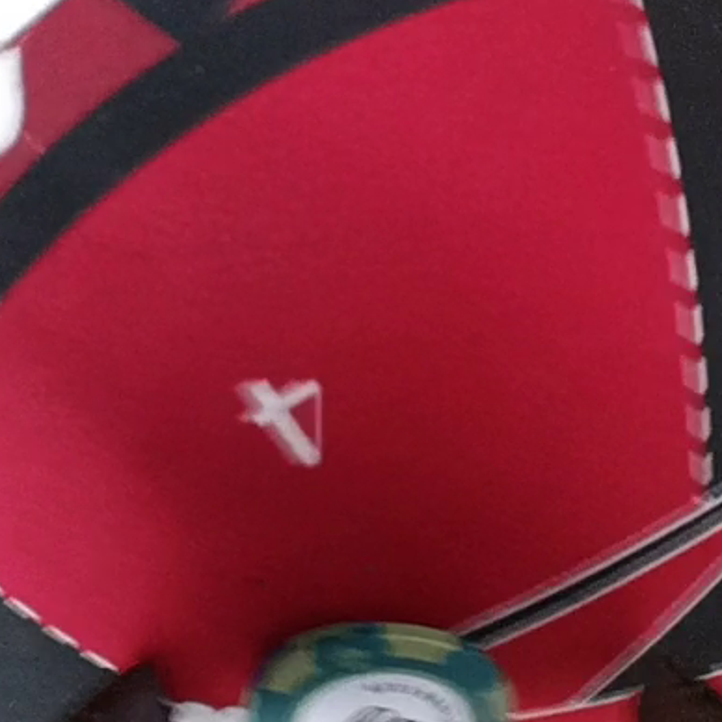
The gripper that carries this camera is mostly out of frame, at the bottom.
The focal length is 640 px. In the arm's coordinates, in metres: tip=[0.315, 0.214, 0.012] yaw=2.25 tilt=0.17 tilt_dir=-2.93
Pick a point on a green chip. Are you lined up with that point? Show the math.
Green chip: at (374, 713)
Where the gripper would land: (401, 697)
Error right in the picture ~ -0.005 m
Error up in the picture ~ 0.004 m
Picture right, in the arm's axes = (cos(yaw), sin(yaw)) = (cos(2.25), sin(2.25)) = (-0.628, 0.778)
Picture up, in the arm's axes = (-sin(yaw), cos(yaw)) = (-0.778, -0.628)
Move = error right * picture right + error up * picture up = -0.005 * (-0.628, 0.778) + 0.004 * (-0.778, -0.628) = (0.000, -0.006) m
Goal = tip + move = (0.315, 0.214) + (0.000, -0.006) = (0.315, 0.208) m
Length of the move = sqrt(0.000**2 + (-0.006)**2) = 0.006 m
Lined up (within 0.02 m)? 0.006 < 0.02, so yes
